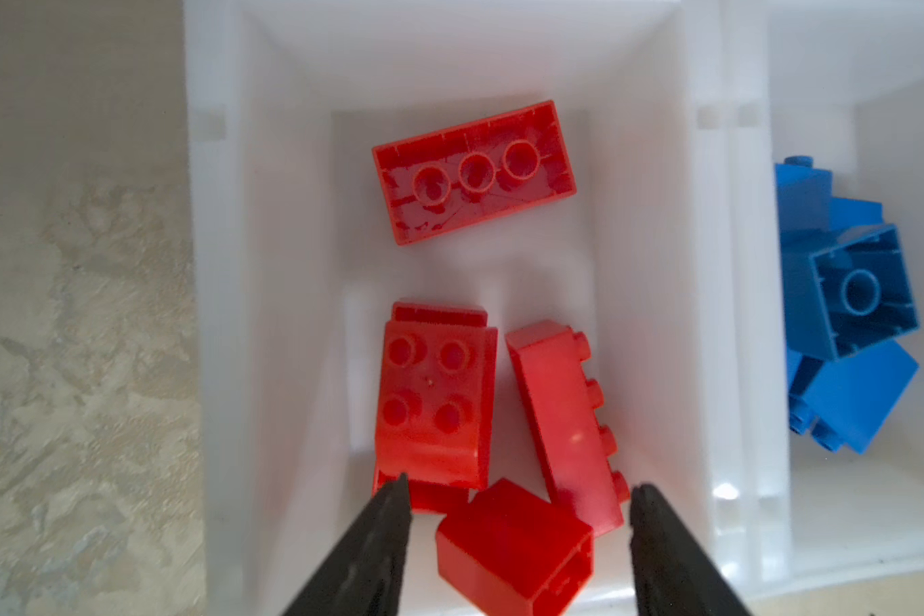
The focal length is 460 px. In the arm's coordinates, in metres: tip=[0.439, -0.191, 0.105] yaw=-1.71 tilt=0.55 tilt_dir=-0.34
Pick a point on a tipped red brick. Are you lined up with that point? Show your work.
Tipped red brick: at (513, 556)
Going straight down, the gripper lands at: (498, 438)
Gap right in the image ~ 0.004 m
Gap up in the image ~ -0.027 m
Image right, in the arm's axes = (cos(yaw), sin(yaw)) = (cos(-1.71), sin(-1.71)) = (-0.139, -0.990)
Image up, in the arm's axes = (-sin(yaw), cos(yaw)) = (0.990, -0.139)
Move = gap right * image right + gap up * image up = 0.004 * (-0.139, -0.990) + (-0.027) * (0.990, -0.139) = (-0.027, 0.000) m
New position = tip + move = (0.439, -0.191) + (-0.027, 0.000) = (0.412, -0.191) m
Length of the move = sqrt((-0.027)**2 + 0.000**2) = 0.027 m
Lined up (within 0.02 m)? 0.027 >= 0.02, so no
